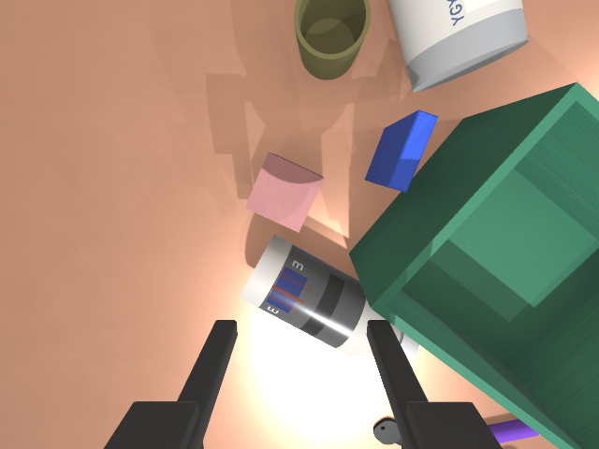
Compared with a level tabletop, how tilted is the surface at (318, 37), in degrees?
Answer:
Roughly 0 degrees
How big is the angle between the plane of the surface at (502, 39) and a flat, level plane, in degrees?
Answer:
Roughly 7 degrees
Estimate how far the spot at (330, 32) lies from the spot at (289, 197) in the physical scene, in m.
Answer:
Roughly 0.11 meters
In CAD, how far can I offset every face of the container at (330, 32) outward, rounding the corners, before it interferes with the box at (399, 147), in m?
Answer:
Roughly 0.05 meters
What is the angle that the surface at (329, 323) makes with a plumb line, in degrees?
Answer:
Roughly 88 degrees
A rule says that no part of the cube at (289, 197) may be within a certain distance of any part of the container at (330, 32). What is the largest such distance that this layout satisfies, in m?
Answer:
Roughly 0.06 meters
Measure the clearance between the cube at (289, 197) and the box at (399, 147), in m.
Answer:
Roughly 0.03 meters
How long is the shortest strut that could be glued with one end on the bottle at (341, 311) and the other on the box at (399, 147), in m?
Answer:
Roughly 0.06 meters
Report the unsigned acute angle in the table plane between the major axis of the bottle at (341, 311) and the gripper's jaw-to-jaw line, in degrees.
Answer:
Roughly 29 degrees
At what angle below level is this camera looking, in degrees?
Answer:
Roughly 78 degrees
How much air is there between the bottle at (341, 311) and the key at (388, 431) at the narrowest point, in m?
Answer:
Roughly 0.08 meters
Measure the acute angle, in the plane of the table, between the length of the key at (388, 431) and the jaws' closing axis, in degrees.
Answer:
Roughly 45 degrees
